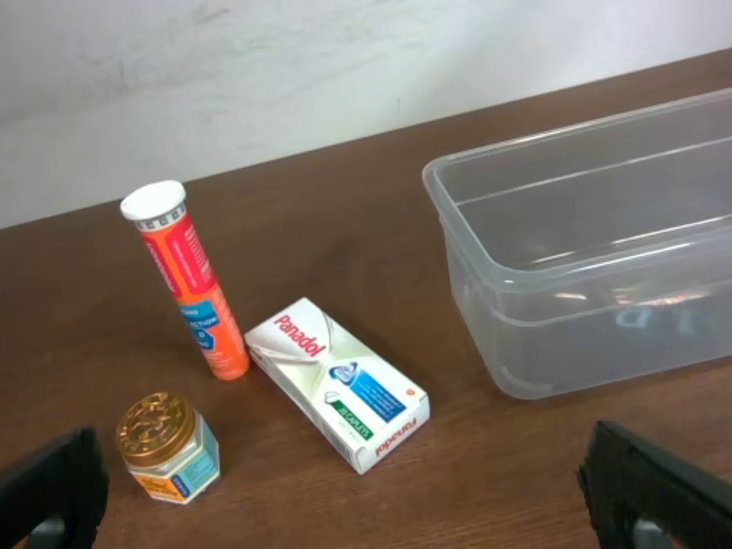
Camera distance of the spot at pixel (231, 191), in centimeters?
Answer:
55.3 centimeters
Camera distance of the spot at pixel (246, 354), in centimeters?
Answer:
33.0 centimeters
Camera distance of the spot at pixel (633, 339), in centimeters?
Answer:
25.4 centimeters
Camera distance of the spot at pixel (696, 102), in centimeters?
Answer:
30.6 centimeters
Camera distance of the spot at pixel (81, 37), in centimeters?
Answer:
50.8 centimeters
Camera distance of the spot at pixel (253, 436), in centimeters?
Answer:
29.0 centimeters
